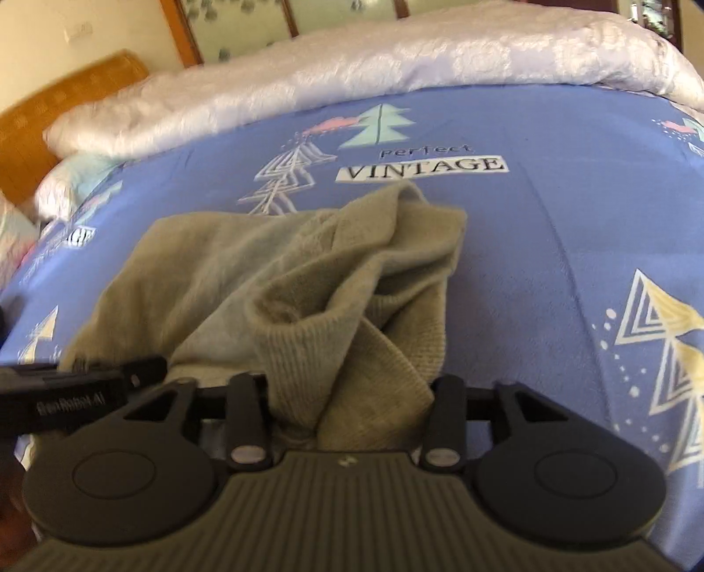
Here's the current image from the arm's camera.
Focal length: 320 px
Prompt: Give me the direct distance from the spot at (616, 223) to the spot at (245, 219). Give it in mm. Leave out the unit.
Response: 265

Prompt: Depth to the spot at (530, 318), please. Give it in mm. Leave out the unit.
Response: 157

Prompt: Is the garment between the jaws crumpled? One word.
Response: Yes

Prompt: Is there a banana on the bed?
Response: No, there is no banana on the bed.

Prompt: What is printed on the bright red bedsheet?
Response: The bedsheet is blue, not red, and it has tree designs and words printed on it.

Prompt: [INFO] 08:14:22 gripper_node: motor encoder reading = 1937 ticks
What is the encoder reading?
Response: 1937 ticks

